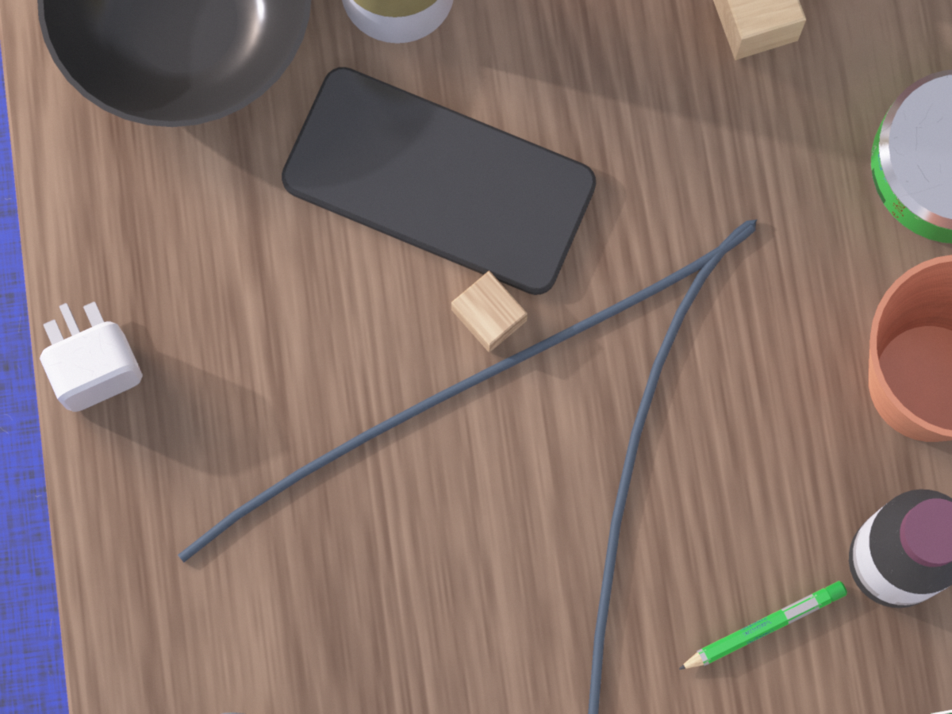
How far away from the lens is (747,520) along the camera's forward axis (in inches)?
48.00

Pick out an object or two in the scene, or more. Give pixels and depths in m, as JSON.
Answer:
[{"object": "plug", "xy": [89, 361], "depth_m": 1.192}, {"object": "bottle", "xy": [904, 550], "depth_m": 1.120}]

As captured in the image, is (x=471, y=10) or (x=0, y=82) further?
(x=0, y=82)

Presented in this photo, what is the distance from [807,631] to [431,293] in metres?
0.255

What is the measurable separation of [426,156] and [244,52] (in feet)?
0.364

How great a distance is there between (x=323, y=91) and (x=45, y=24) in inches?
5.70

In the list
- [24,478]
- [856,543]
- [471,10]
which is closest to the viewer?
[856,543]

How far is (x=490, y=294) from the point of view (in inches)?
48.16

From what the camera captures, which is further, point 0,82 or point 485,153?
point 0,82

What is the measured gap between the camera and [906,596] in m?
1.163

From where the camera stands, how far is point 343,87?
1256mm

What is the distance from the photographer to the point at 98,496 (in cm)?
122.1

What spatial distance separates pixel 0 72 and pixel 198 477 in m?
0.984

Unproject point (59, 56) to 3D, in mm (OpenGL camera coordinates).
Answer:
(-210, 152, -1225)

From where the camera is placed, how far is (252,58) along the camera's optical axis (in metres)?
1.259

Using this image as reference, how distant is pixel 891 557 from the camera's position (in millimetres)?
1131

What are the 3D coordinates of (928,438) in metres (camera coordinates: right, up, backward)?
(0.222, -0.040, -1.190)

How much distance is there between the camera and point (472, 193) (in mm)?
1245
